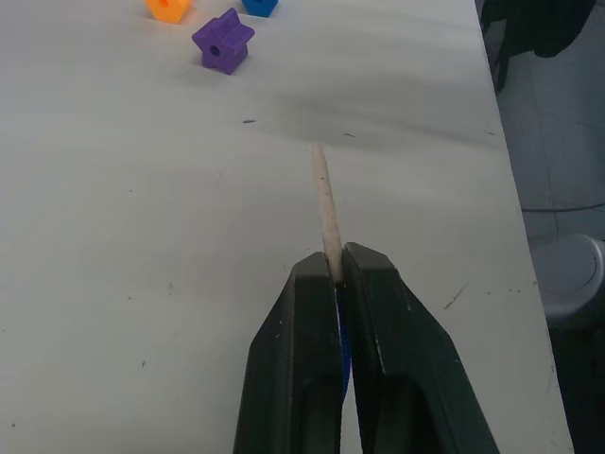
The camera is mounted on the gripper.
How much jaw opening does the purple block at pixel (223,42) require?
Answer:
~39 millimeters.
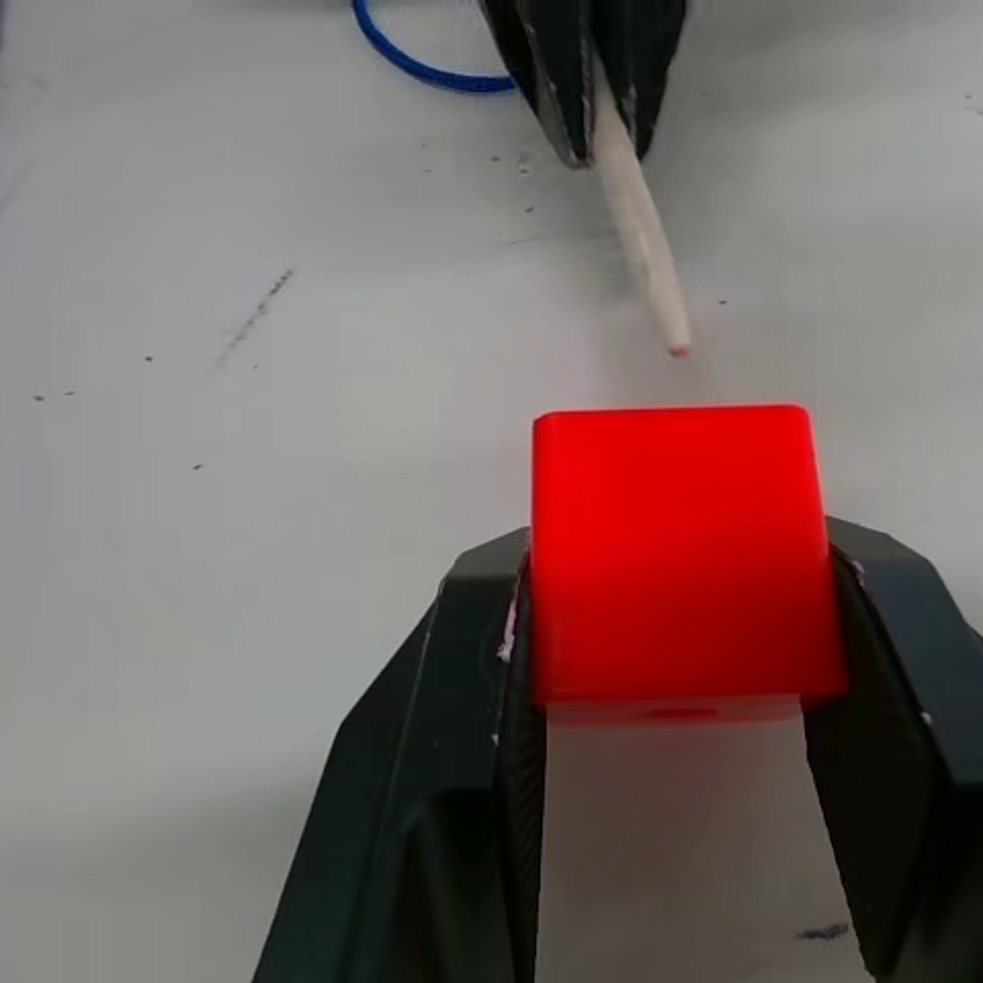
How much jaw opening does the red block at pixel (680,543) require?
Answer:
~28 millimeters.
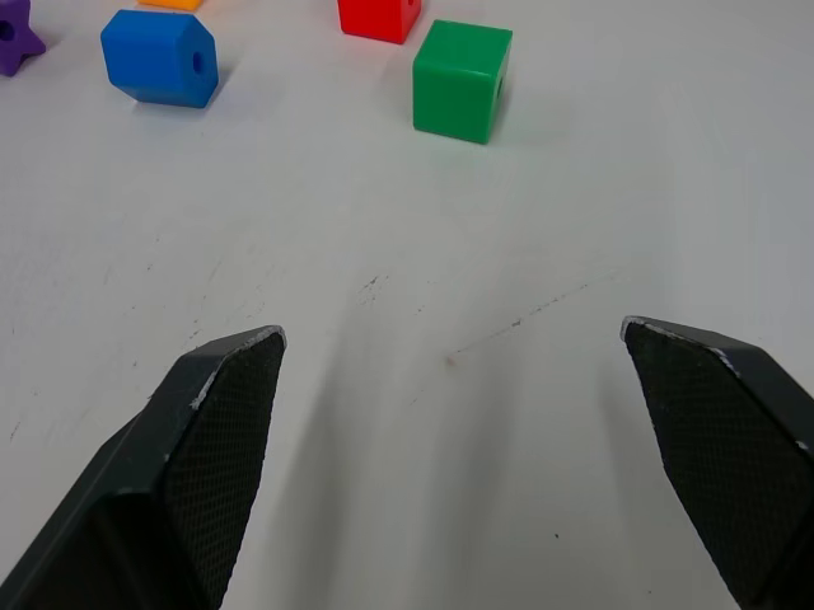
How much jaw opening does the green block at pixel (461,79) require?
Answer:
~30 millimeters.
